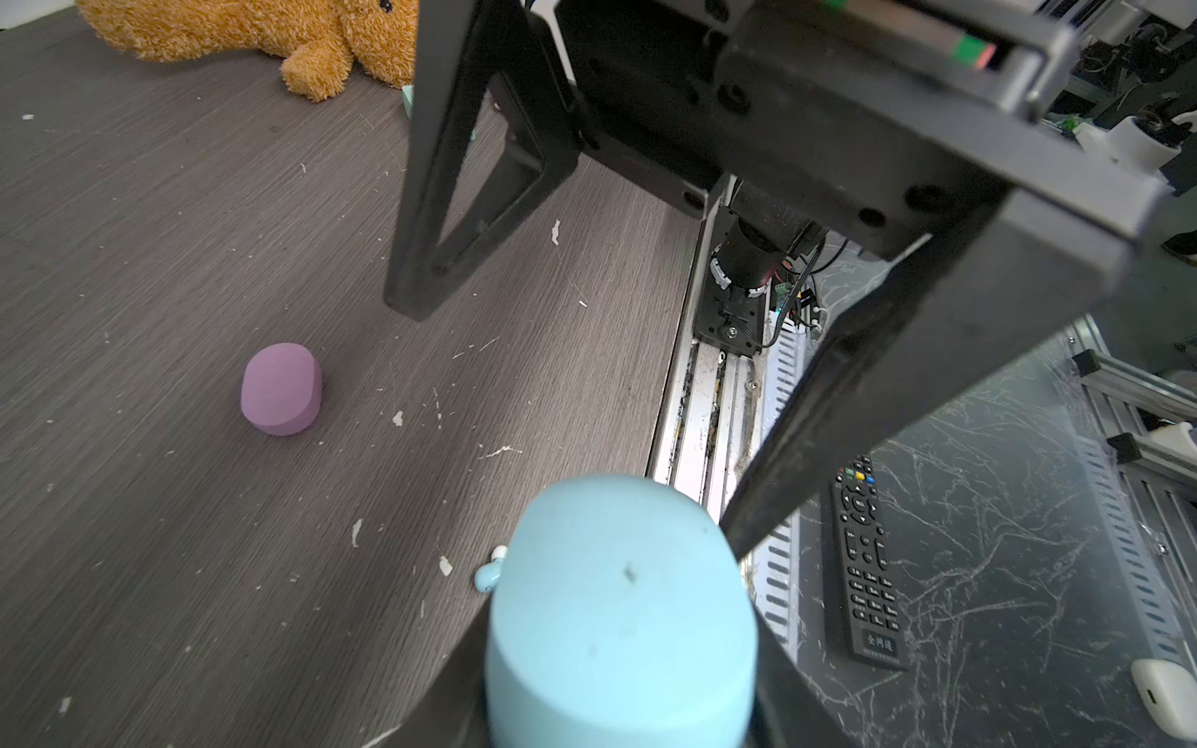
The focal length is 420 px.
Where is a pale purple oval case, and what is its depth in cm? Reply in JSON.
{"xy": [280, 385], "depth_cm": 27.8}
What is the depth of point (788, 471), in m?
0.085
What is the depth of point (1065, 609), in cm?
36.5
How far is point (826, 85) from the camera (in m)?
0.074
